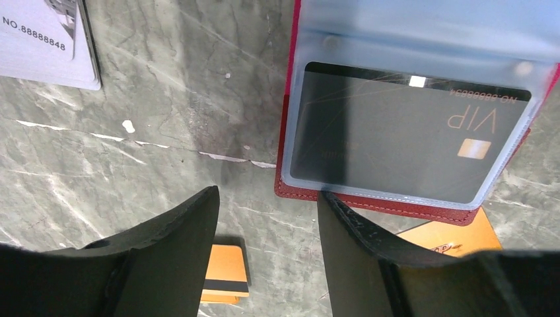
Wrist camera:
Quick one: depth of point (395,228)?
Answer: 0.163 metres.
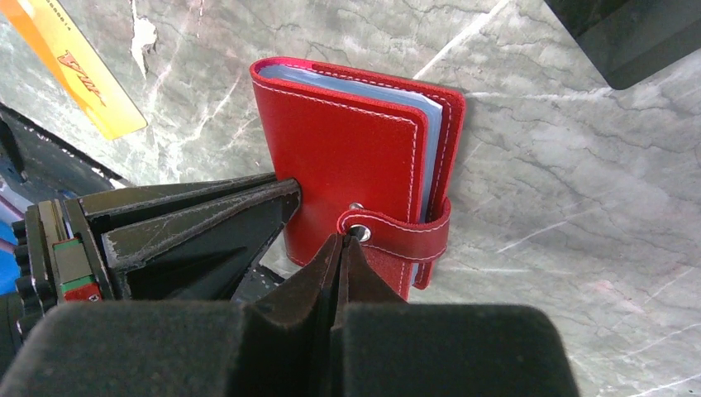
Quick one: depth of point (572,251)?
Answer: 0.138 metres.
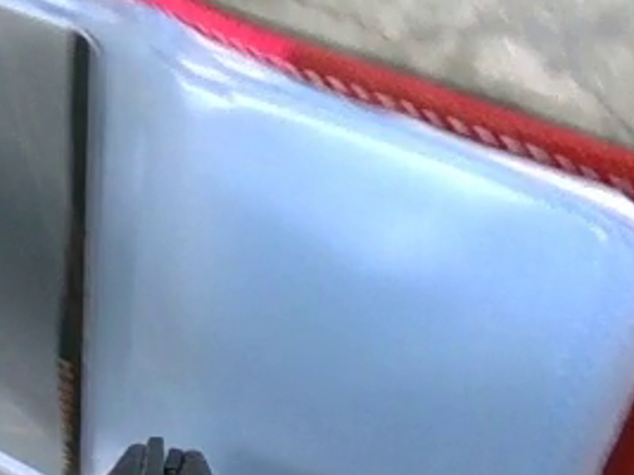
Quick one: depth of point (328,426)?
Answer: 0.139 metres.
